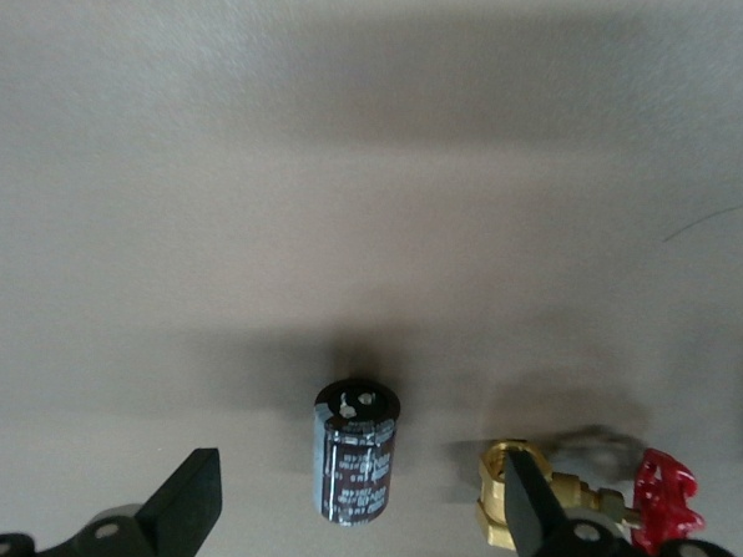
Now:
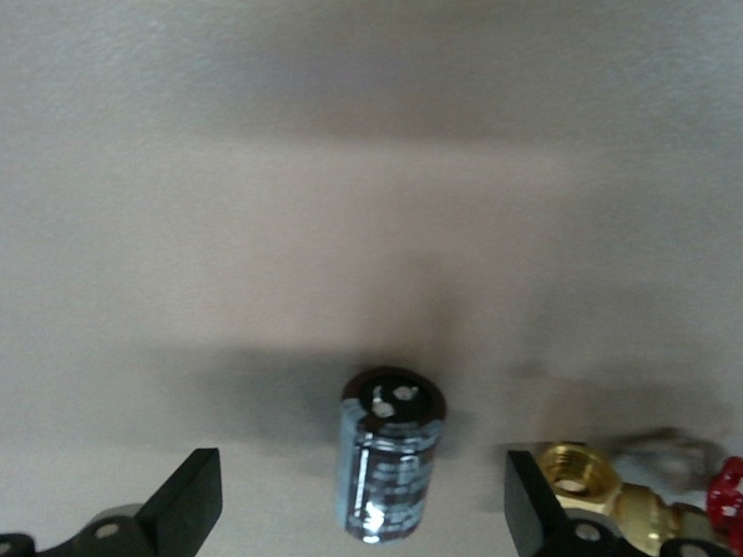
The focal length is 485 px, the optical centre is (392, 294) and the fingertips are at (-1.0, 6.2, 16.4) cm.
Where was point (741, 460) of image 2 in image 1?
[655, 451]
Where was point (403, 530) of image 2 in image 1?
[368, 513]
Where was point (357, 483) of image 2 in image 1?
[329, 473]
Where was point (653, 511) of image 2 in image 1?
[577, 494]
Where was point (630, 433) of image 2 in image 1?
[563, 430]
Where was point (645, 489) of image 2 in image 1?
[573, 477]
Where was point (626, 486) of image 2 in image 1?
[556, 475]
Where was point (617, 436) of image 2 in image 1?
[553, 433]
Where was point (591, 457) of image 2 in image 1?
[529, 452]
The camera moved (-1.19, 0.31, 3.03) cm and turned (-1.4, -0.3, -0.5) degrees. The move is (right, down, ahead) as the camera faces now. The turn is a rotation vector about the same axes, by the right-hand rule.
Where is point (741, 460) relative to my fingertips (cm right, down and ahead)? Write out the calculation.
Match in image 1: (655, 451)
Lens distortion: small
With the camera's turn undone = (655, 451) rotated by (1.4, 0.3, 0.5) degrees = (655, 441)
Shift in x = 655 - 741 = -86 px
Pixels from centre = 655 - 392 = 263 px
Depth = (focal length * move right - pixels from centre * move ahead) / shift = (485 * (-1.19) - 263 * 3.03) / (-86) = (-577.15 - 796.89) / (-86) = -1374.04 / (-86) = 16.0 cm
Right of the camera: about 11.7 cm
Down from the camera: about 5.5 cm
Offset = (right, down, depth) - fingertips = (11.7, 5.5, 16.0) - (-1.0, 6.2, 16.4) = (12.7, -0.7, -0.4) cm
Is that point where the fingertips would close? no
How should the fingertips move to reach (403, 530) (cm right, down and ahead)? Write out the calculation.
Match in image 1: (368, 513)
Lens distortion: small
With the camera's turn undone = (368, 513) rotated by (1.4, 0.3, 0.5) degrees = (369, 499)
Shift in x = 369 - 403 = -34 px
Pixels from centre = 369 - 392 = -23 px
Depth = (focal length * move right - pixels from centre * move ahead) / shift = (485 * (-1.19) - (-23) * 3.03) / (-34) = (-577.15 - (-69.69)) / (-34) = -507.46 / (-34) = 14.9 cm
Right of the camera = (x - centre x) * depth / focal length = (403 - 392) * 14.9 / 485 = 0.3 cm
Down from the camera = (y - centre y) * depth / focal length = (530 - 294) * 14.9 / 485 = 7.3 cm
Offset = (right, down, depth) - fingertips = (0.3, 7.3, 14.9) - (-1.0, 6.2, 16.4) = (1.3, 1.1, -1.5) cm
Is that point where the fingertips would close? yes
